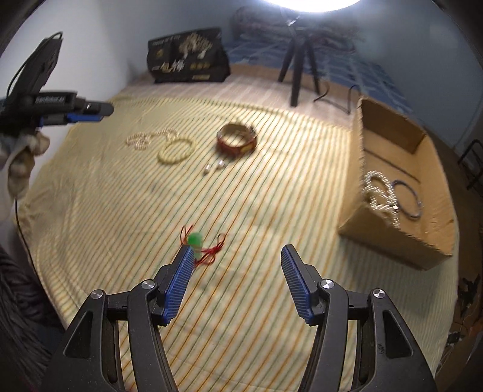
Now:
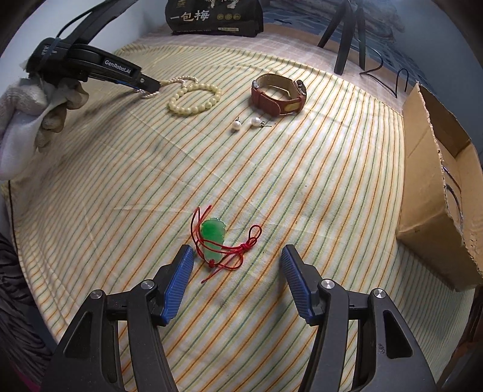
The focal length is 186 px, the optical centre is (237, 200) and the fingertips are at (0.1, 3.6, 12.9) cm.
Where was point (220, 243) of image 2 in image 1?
[200, 247]
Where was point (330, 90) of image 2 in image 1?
[280, 126]
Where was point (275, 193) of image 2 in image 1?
[234, 212]
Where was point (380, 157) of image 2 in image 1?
[321, 173]
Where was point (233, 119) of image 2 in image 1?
[205, 164]
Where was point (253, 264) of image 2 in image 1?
[222, 259]
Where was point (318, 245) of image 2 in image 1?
[267, 243]
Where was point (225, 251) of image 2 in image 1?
[204, 253]
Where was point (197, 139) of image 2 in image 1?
[181, 181]
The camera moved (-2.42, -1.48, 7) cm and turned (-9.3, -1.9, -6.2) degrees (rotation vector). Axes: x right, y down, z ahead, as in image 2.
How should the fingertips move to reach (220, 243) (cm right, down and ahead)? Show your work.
Same point in image 1: (200, 247)
Lens distortion: small
Without the rotation = (200, 247) rotated by (9.3, 1.9, 6.2) degrees = (204, 212)
Disparity in y = 212 - 243 = -31 px
Pixels from centre = 212 - 200 = 12 px
Depth = (focal length * move down - pixels from centre * move ahead) / disparity = (186 * (-1.48) - 12 * 7) / (-31) = (-275.28 - 84) / (-31) = -359.28 / (-31) = 11.6 cm
Right of the camera = (x - centre x) * depth / focal length = (220 - 237) * 11.6 / 186 = -1.1 cm
Down from the camera = (y - centre y) * depth / focal length = (243 - 200) * 11.6 / 186 = 2.7 cm
From the fingertips = (right, down, depth) - fingertips = (-1.1, 2.7, 11.6) - (0.1, 3.6, 12.9) = (-1.2, -0.9, -1.3) cm
Between the fingers? maybe
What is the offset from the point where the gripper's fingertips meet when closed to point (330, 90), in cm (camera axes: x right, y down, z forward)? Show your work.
Same point in image 1: (280, 126)
Lens distortion: too large to triangulate
Depth: about 18.9 cm
Right of the camera: about 12.1 cm
Down from the camera: about -14.4 cm
From the fingertips = (right, down, depth) - fingertips = (12.1, -14.4, 18.9) - (0.1, 3.6, 12.9) = (12.0, -18.0, 6.0) cm
Between the fingers? no
